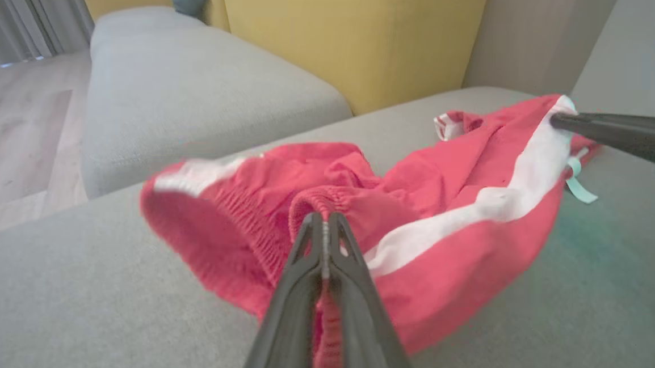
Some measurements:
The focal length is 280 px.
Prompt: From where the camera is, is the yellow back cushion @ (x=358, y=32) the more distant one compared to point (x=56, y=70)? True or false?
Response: False.

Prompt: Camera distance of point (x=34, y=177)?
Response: 98.0 cm.

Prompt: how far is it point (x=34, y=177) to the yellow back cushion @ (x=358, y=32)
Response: 126.0 cm.

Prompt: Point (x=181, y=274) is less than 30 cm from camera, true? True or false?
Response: True.

